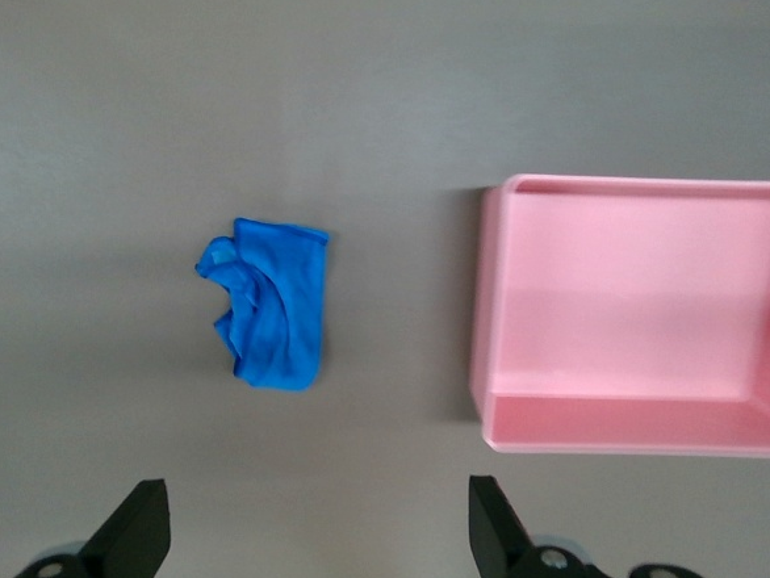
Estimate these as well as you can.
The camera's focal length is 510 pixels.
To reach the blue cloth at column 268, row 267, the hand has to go left.
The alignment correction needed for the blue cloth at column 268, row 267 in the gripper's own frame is 0.067 m left and 0.054 m up.
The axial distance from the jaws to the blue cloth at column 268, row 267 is 0.336 m.
